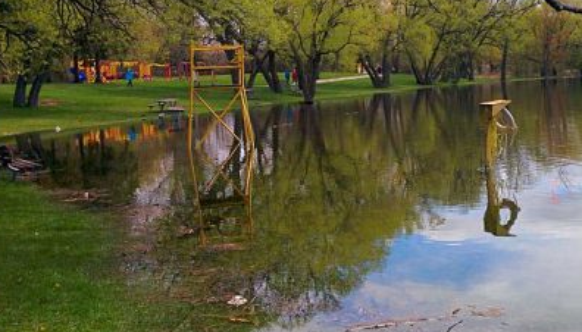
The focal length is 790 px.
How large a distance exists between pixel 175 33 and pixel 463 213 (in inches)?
879

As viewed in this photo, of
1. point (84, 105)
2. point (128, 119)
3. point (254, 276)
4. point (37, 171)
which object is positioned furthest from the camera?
point (84, 105)

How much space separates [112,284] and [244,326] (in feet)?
6.74

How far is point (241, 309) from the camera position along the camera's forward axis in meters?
7.34

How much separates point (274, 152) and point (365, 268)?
492 inches

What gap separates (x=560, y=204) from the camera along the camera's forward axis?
12.1m

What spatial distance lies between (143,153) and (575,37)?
213 feet

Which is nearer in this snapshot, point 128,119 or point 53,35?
point 53,35

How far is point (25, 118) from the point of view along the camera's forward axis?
35.2m

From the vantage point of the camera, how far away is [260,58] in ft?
174

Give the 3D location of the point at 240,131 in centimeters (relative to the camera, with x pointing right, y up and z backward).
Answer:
(-176, 122, -2790)

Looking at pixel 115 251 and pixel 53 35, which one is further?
pixel 53 35

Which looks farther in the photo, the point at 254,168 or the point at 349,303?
the point at 254,168

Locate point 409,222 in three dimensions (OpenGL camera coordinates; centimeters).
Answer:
(170, -81, -1130)

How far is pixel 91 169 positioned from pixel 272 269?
36.4 feet

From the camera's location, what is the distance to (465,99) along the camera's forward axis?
4701 cm

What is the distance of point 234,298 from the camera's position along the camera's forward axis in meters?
7.67

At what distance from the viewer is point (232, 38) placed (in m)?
40.4

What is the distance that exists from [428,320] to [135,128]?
2648 centimetres

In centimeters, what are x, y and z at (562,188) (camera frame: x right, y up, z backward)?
(474, -41, -1355)

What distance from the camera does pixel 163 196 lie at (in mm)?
14497

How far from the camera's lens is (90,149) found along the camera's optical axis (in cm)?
2402

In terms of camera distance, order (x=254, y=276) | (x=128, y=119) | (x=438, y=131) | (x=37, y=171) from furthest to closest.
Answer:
(x=128, y=119) > (x=438, y=131) > (x=37, y=171) > (x=254, y=276)
